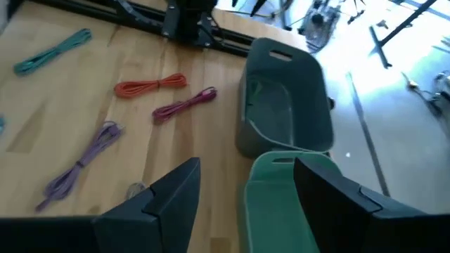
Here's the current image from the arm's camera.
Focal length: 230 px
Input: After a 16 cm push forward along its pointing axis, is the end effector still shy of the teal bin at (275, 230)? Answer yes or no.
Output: Yes
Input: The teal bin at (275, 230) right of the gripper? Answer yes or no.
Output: Yes
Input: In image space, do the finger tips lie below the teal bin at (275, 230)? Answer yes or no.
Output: No
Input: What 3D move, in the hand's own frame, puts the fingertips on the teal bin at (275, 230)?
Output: Right by 8.1 cm, down by 29.5 cm, forward by 25.5 cm
